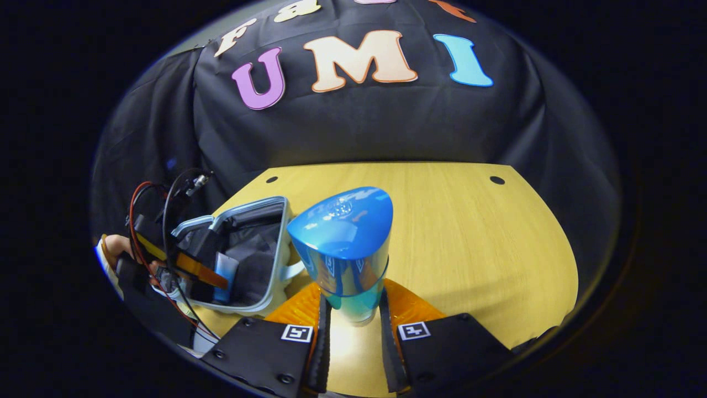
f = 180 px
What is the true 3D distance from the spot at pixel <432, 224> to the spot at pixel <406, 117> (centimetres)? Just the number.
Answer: 42.3
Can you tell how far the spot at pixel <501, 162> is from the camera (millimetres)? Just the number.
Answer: 522
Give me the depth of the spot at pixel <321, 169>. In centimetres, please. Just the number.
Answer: 71.7
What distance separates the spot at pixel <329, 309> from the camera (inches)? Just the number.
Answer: 3.7
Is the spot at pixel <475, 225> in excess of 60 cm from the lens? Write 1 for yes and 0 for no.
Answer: 0
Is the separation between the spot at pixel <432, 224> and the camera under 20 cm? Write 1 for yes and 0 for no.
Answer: 0
